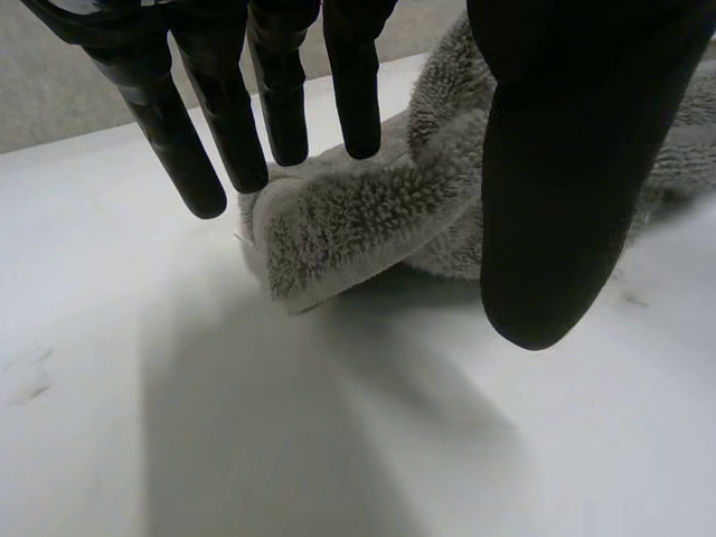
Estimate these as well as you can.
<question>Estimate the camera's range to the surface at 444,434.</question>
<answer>The surface at 444,434 sits about 140 millimeters away.</answer>
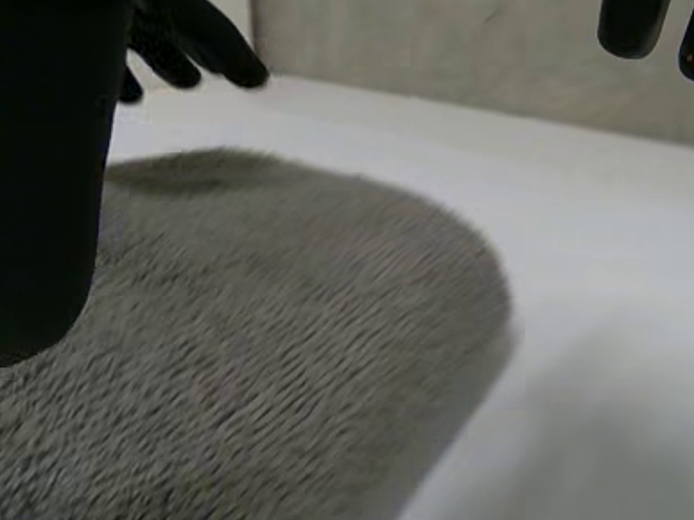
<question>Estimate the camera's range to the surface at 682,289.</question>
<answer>The surface at 682,289 sits about 333 millimeters away.</answer>
